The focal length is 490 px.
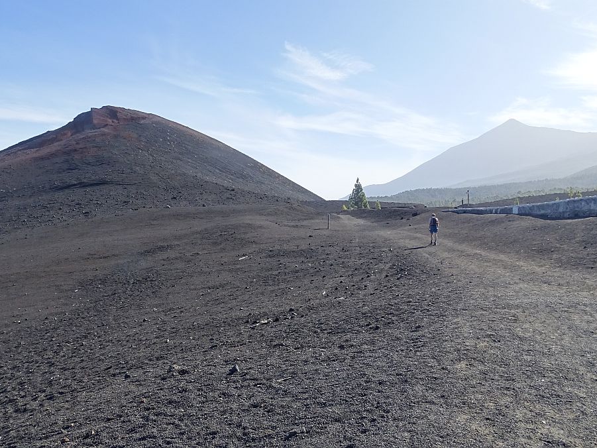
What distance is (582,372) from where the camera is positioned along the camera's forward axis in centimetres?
529

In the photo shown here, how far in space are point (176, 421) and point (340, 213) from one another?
33921mm

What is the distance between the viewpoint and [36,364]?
30.0 feet

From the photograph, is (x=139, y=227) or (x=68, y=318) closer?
(x=68, y=318)

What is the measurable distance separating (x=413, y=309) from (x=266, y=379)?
127 inches

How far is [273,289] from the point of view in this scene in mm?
11958

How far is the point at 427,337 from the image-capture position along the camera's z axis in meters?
6.65

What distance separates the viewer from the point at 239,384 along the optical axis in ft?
20.0

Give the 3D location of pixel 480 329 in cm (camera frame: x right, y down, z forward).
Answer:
(244, 142, 678)

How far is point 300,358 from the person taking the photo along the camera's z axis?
671 centimetres

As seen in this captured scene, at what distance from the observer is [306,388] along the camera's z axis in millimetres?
5650

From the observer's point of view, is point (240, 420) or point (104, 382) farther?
point (104, 382)

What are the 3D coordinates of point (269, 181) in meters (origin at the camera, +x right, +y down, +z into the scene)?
(-3.46, -4.99, 56.75)

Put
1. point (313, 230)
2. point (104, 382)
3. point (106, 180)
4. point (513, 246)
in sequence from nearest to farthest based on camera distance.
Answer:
point (104, 382) → point (513, 246) → point (313, 230) → point (106, 180)

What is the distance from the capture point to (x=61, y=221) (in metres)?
27.5

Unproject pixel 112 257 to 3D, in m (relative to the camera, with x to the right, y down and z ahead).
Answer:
(-7.46, 1.34, 18.96)

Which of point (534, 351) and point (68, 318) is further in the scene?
point (68, 318)

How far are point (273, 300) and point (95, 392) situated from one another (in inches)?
180

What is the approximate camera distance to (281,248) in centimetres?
1757

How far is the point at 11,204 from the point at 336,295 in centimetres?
2919

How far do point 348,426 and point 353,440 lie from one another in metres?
0.25

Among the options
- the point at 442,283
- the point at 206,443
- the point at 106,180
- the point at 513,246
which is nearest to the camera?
the point at 206,443

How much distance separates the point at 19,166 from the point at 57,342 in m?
36.0
